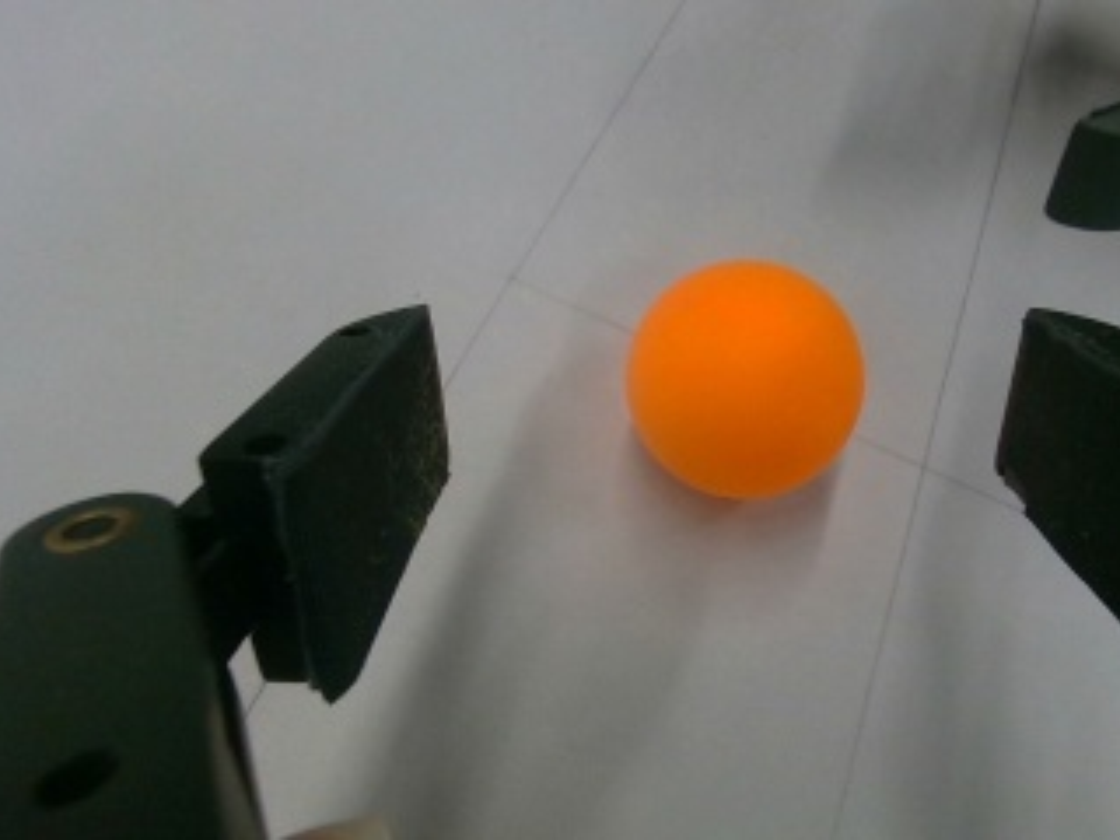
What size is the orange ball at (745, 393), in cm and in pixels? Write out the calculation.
Real span ≈ 3.8 cm
Edge pixels: (745, 260), (745, 498)
Apparent span = 498 − 260 = 238 px
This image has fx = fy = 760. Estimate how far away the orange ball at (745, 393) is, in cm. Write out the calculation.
Distance from the camera = focal length × real span ÷ apparent span = 760 × 3.8 ÷ 238 = 12.1 cm
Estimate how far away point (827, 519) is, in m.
0.15
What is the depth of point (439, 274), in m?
0.15
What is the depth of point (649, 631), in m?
0.13
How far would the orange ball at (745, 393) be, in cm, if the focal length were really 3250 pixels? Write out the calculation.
Distance from the camera = focal length × real span ÷ apparent span = 3250 × 3.8 ÷ 238 = 51.9 cm
